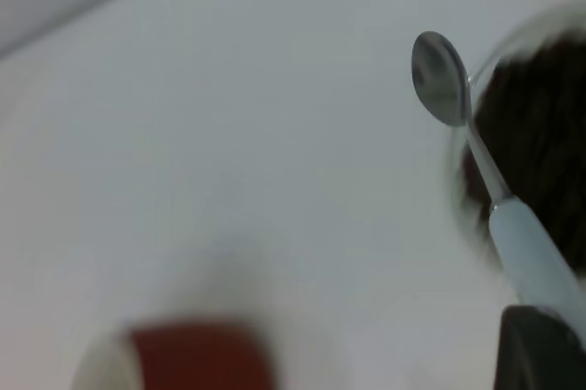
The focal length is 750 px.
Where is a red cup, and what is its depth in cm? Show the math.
Position in the image: (180, 384)
Edges: (73, 383), (273, 383)
Span in pixels = 273 - 73 = 200 px
Actual span ~ 10.8 cm
Distance from the camera = focal length * actual span / span in pixels = 750 * 10.8 / 200 = 40.5 cm
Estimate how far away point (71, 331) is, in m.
0.597
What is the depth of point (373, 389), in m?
0.370
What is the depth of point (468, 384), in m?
0.332
